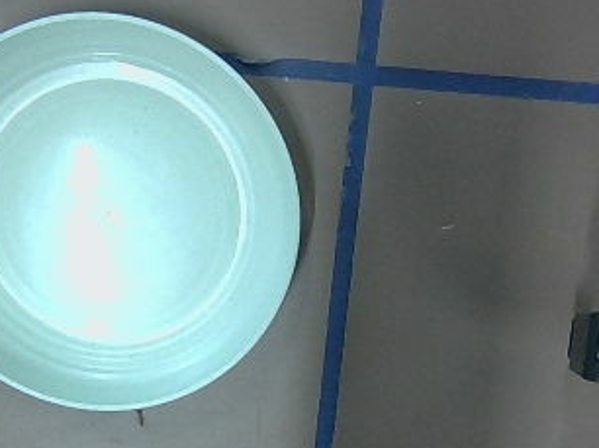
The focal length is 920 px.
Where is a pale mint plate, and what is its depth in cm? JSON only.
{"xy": [100, 196], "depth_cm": 46.4}
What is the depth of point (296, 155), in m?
0.463
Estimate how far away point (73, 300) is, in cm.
47.5
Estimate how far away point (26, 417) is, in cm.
50.1
